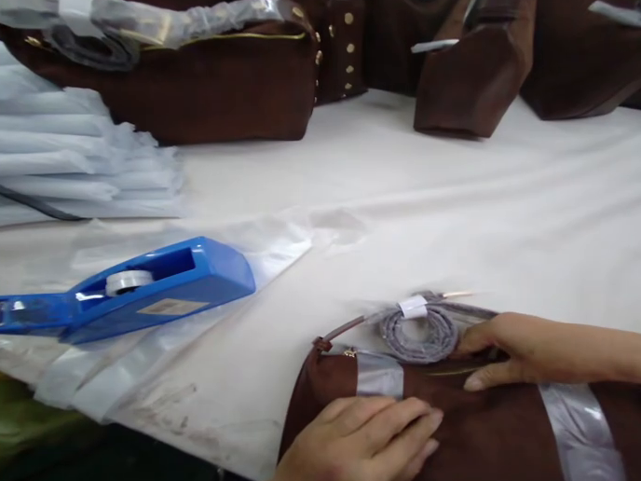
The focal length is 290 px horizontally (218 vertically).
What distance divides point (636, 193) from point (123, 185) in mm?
721

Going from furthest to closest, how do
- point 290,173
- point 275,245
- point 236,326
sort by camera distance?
point 290,173 → point 275,245 → point 236,326

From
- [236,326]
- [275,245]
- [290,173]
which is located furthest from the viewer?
[290,173]

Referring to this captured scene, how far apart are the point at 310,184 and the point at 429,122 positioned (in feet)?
0.740

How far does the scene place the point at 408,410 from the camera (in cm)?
21.8

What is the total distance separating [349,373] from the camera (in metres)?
0.264

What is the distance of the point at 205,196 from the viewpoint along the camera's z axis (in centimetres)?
43.7

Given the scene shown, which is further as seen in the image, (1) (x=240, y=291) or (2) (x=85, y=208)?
(2) (x=85, y=208)

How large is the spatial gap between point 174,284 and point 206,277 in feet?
0.105

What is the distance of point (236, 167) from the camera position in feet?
1.542

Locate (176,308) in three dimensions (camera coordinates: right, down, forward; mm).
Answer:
(-149, 96, 327)

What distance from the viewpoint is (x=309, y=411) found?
0.256m

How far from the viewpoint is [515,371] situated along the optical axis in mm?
227

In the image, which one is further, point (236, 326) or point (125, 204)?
point (125, 204)

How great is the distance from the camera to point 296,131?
1.584 feet

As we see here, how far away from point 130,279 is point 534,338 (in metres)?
0.372

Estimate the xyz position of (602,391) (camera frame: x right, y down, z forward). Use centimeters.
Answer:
(24.2, 17.2, 21.8)

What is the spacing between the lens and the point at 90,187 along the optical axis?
0.381m

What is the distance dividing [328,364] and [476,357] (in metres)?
0.161

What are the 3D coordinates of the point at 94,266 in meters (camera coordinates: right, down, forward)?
(-0.284, 0.044, 0.407)

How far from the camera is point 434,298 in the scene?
30.0cm

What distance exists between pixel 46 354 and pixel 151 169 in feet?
1.034

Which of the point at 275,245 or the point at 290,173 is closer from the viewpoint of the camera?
the point at 275,245
